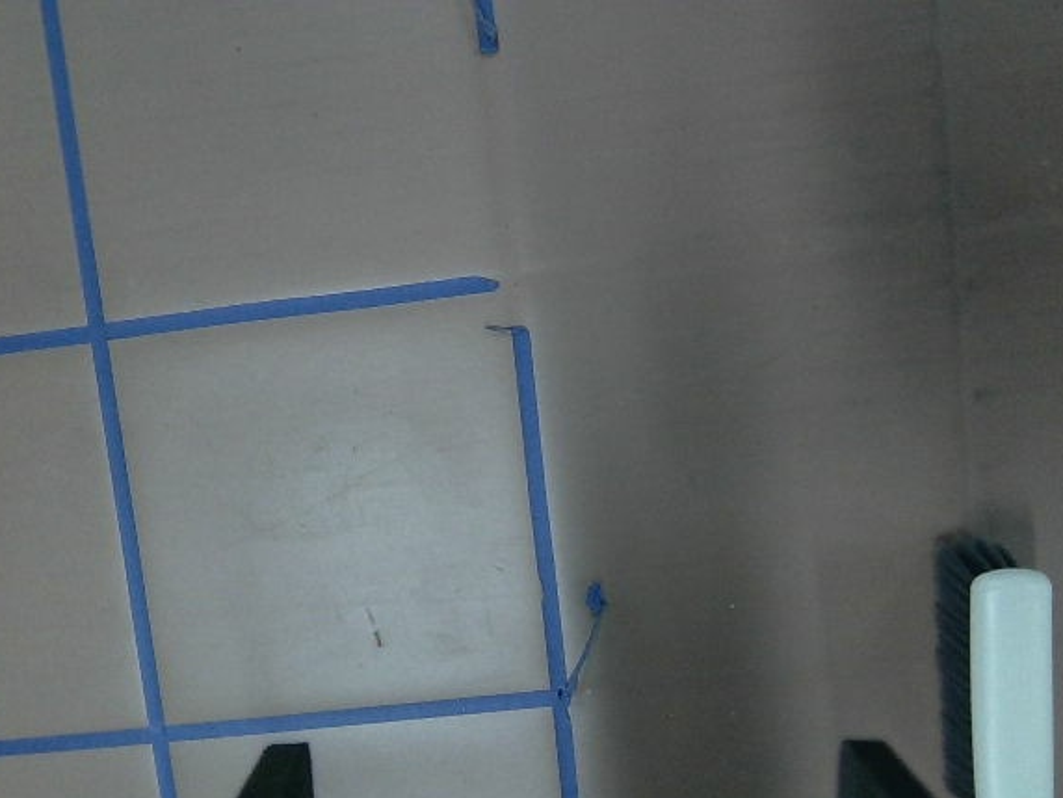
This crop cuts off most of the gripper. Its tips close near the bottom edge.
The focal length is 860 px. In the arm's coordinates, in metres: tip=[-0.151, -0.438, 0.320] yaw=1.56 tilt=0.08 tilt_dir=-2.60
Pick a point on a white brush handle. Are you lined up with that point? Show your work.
White brush handle: at (1008, 599)
Going straight down, the gripper lands at: (568, 526)
Offset right in the image: about 0.216 m
Offset up in the image: about -0.031 m
Image right, in the arm's axes = (cos(yaw), sin(yaw)) = (cos(1.56), sin(1.56)) = (0.011, 1.000)
Image up, in the arm's axes = (-sin(yaw), cos(yaw)) = (-1.000, 0.011)
Move = offset right * image right + offset up * image up = 0.216 * (0.011, 1.000) + (-0.031) * (-1.000, 0.011) = (0.033, 0.216) m
Target = tip + move = (-0.151, -0.438) + (0.033, 0.216) = (-0.118, -0.222) m
Length of the move = sqrt(0.033^2 + 0.216^2) = 0.219 m
Lined up (within 0.02 m)? 0.219 >= 0.02, so no
